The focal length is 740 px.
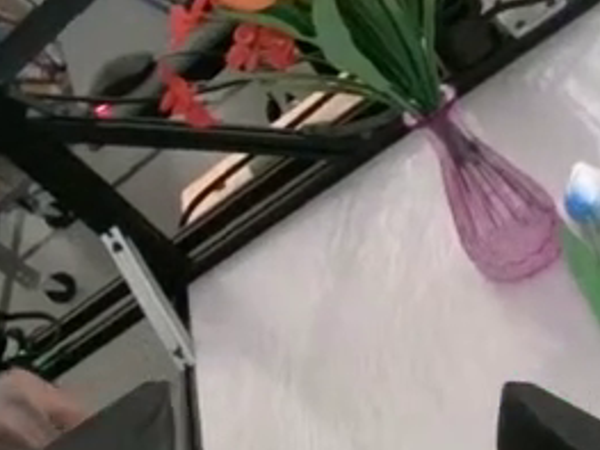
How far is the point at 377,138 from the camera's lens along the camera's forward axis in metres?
0.713

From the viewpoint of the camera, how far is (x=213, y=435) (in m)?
0.605

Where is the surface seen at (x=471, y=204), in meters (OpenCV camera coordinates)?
(0.116, -0.013, 0.510)

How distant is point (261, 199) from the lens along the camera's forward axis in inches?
30.95

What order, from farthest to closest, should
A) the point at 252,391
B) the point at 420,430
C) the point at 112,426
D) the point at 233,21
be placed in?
the point at 252,391
the point at 420,430
the point at 233,21
the point at 112,426

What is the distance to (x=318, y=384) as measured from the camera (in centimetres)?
57.3

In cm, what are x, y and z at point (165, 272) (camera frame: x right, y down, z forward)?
(-14.0, 5.0, 75.7)

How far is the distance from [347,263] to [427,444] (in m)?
0.203

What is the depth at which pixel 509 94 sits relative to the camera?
2.169 feet

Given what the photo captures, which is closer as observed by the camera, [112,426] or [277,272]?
[112,426]

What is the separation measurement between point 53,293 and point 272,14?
260.8 cm

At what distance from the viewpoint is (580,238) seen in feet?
1.630

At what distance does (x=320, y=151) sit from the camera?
71.4 centimetres

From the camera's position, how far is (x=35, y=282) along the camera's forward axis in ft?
9.176

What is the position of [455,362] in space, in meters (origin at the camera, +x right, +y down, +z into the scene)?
(0.107, 0.095, 0.509)

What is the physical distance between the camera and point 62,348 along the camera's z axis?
0.829m

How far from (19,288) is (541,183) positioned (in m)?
2.752

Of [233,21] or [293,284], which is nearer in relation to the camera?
[233,21]

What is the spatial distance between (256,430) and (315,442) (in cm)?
6.4

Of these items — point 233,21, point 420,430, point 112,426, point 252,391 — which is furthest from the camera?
point 252,391

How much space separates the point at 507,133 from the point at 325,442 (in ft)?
0.975

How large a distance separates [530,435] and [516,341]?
1.374 feet
